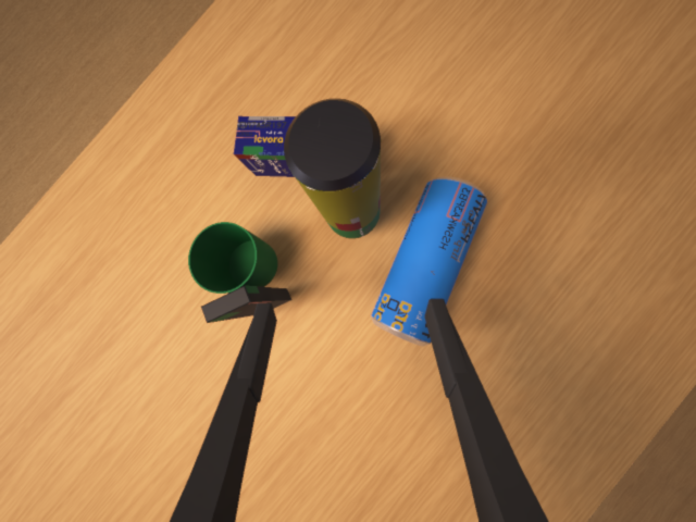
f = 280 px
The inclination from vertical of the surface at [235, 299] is 90°.
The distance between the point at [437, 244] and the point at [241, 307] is 0.149 meters.
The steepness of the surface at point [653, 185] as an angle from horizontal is 0°.
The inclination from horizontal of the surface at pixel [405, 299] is 17°.
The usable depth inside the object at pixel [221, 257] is 0.055 meters.
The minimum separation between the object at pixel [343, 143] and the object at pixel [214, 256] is 0.058 meters.
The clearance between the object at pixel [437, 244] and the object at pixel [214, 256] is 0.101 meters.
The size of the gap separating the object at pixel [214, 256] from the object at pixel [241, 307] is 0.008 meters.
